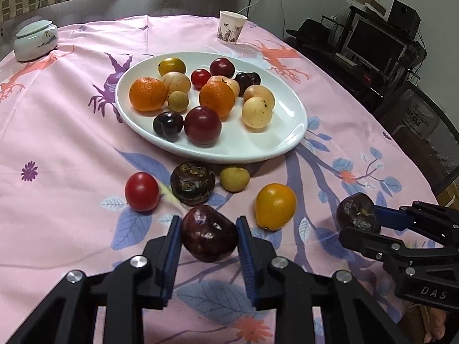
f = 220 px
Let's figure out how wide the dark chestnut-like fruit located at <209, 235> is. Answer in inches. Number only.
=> 1.2
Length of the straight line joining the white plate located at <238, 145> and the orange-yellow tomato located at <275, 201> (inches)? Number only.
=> 3.6
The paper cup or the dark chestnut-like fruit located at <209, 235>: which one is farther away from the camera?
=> paper cup
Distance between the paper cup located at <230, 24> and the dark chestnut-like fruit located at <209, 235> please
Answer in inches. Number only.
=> 20.2
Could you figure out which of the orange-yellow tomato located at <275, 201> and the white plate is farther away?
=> white plate
